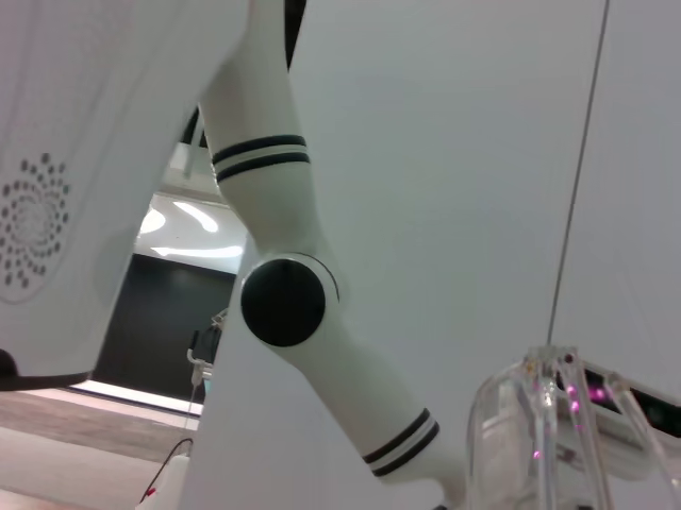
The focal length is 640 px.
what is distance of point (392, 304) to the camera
77.2 cm

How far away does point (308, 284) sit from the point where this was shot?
43.1 cm

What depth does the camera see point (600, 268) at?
76.2 cm

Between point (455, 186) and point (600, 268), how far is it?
19.5 cm

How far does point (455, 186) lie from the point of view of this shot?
79.2 cm

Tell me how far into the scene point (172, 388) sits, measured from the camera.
428.4 cm

